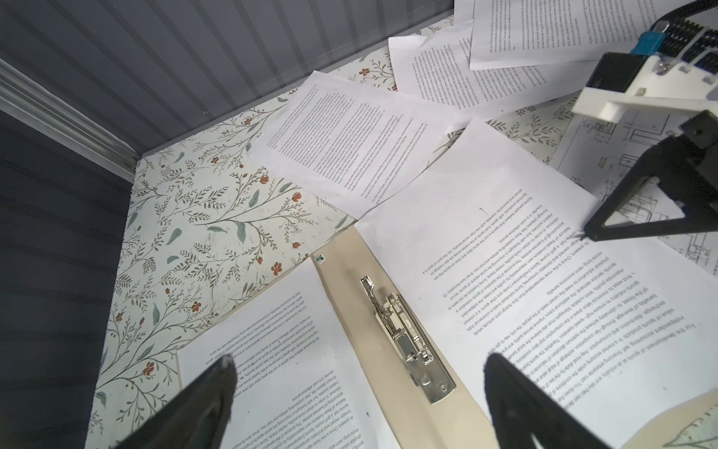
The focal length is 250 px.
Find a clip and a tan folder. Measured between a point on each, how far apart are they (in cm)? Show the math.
Clip: at (427, 370), depth ≈ 25.5 cm
Tan folder: at (450, 423), depth ≈ 23.5 cm
Offset in the image plane ≈ 3.9 cm
Depth offset = 25.5 - 23.5 = 2.0 cm
Distance = sqrt(offset in the image plane^2 + depth offset^2) = sqrt(3.9^2 + 2.0^2) = 4.4 cm
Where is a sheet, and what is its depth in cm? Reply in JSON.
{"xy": [599, 315], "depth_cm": 23.8}
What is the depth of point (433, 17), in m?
0.500
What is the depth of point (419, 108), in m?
0.391
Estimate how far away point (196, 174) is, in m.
0.464
